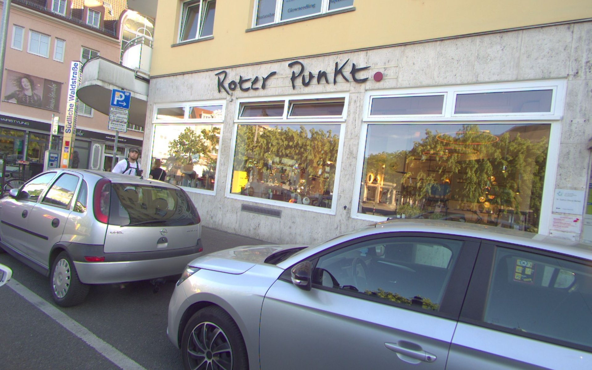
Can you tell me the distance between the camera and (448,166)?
14934mm

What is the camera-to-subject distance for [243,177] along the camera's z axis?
871 centimetres

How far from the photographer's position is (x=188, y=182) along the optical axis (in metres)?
9.58

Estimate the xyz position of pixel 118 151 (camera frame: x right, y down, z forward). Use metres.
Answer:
(-15.55, -3.52, 26.42)

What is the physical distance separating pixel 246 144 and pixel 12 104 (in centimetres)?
2232

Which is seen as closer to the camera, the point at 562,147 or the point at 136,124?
the point at 562,147

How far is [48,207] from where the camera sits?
354 cm

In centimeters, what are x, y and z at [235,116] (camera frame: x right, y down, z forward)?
(-168, -200, 823)

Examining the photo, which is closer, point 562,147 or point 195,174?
point 562,147

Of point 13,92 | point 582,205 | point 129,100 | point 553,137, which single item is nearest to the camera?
point 582,205

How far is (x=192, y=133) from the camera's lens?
37.7ft

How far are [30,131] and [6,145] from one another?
6.33 m

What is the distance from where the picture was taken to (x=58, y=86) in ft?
73.3

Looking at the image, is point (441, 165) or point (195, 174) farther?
point (441, 165)

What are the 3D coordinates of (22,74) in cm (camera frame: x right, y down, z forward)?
(-1899, -795, 2106)

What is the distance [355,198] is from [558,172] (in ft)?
11.0

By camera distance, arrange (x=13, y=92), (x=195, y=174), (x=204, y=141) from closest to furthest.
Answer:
(x=195, y=174)
(x=204, y=141)
(x=13, y=92)

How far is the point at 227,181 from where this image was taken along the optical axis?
825 cm

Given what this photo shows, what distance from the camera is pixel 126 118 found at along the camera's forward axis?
24.9ft

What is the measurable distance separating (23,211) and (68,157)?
1431 centimetres

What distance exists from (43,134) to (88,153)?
2.94 metres

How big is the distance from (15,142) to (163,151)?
79.9 ft

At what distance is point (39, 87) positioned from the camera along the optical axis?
853 inches
